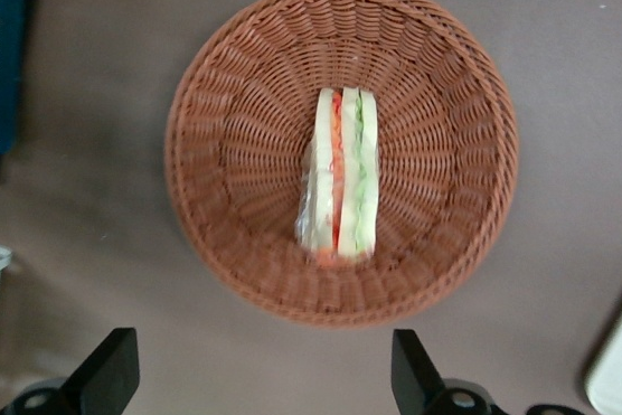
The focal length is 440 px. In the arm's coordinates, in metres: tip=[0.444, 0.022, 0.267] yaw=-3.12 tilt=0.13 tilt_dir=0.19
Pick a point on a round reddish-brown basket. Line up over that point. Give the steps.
Round reddish-brown basket: pixel (242, 118)
Going straight down, the gripper lands at: (309, 227)
Gap right in the image ≈ -0.072 m
Gap up in the image ≈ 0.079 m
Image right, in the arm's axes = (cos(yaw), sin(yaw)) = (cos(-3.12), sin(-3.12)) = (-1.000, -0.022)
Image up, in the arm's axes = (-sin(yaw), cos(yaw)) = (0.022, -1.000)
Move = gap right × image right + gap up × image up = -0.072 × (-1.000, -0.022) + 0.079 × (0.022, -1.000) = (0.074, -0.077) m
Target = tip + move = (0.444, 0.022) + (0.074, -0.077) = (0.518, -0.055) m
Length of the move = √(0.074² + (-0.077)²) = 0.107 m
Lined up to begin with (within 0.02 m)? 0.107 ≥ 0.02, so no
